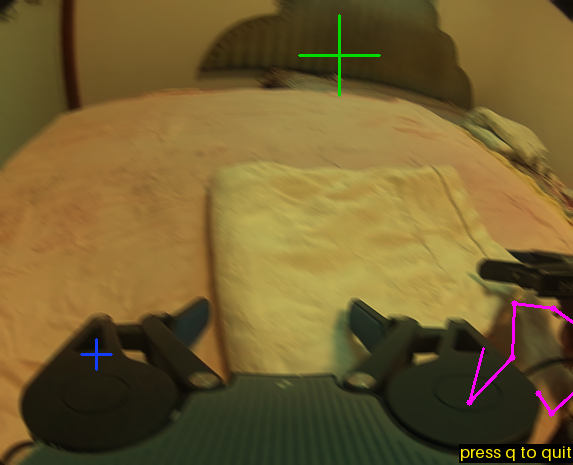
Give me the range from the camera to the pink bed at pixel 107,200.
~9.9 in

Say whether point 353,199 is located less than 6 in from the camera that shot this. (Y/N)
N

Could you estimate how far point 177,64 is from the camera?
~44.4 in

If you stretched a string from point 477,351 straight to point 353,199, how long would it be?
~7.3 in

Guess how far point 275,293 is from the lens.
~6.6 in

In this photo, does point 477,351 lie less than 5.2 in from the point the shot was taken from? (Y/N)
Y

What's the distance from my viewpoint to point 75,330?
~5.4 in

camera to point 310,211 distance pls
~8.5 in

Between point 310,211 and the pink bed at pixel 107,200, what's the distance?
~8.7 in

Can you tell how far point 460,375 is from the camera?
~2.1 in

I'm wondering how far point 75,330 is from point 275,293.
~5.7 in

